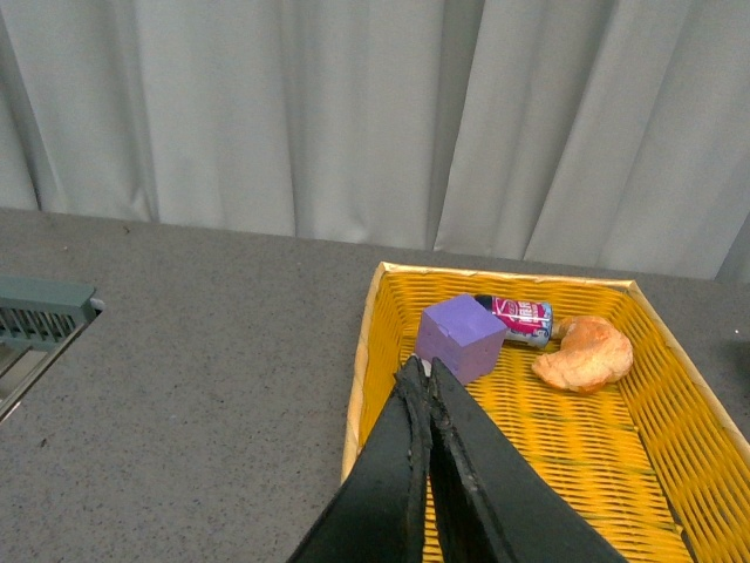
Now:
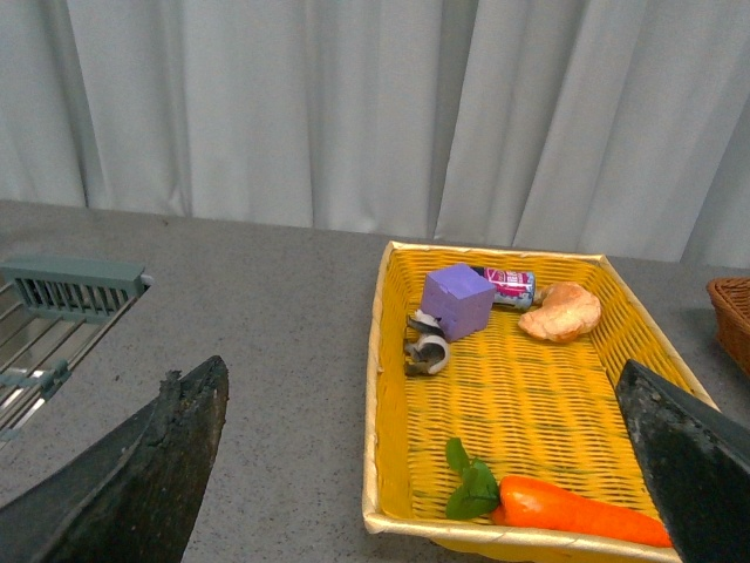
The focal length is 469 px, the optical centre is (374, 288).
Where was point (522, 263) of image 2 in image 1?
[536, 289]
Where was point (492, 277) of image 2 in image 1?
[502, 309]
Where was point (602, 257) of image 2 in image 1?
[632, 283]
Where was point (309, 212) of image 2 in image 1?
[291, 219]
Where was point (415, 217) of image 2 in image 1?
[412, 226]
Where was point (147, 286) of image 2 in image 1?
[98, 311]
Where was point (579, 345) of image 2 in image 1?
[605, 395]
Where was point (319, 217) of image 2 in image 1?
[302, 224]
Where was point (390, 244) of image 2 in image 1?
[381, 266]
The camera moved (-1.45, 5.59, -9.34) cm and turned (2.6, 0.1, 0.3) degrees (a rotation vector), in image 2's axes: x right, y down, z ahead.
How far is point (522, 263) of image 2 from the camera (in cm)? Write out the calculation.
Match in image 1: (536, 289)
Lens distortion: small
Without the rotation = (536, 289) rotated by (-2.6, -0.1, -0.3) degrees = (535, 309)
Disparity in y = 309 - 263 = 46 px
Pixels from centre = 309 - 288 = 21 px
Depth = (focal length × move down - pixels from centre × move ahead) / disparity = (469 × 5.59 - 21 × (-9.34)) / 46 = (2621.71 - (-196.14)) / 46 = 2817.85 / 46 = 61.3 cm
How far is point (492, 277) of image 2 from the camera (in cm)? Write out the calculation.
Match in image 1: (502, 309)
Lens distortion: small
Without the rotation = (502, 309) rotated by (-2.6, -0.1, -0.3) degrees = (502, 330)
Disparity in y = 330 - 277 = 53 px
Pixels from centre = 330 - 288 = 42 px
Depth = (focal length × move down - pixels from centre × move ahead) / disparity = (469 × 5.59 - 42 × (-9.34)) / 53 = (2621.71 - (-392.28)) / 53 = 3013.99 / 53 = 56.9 cm
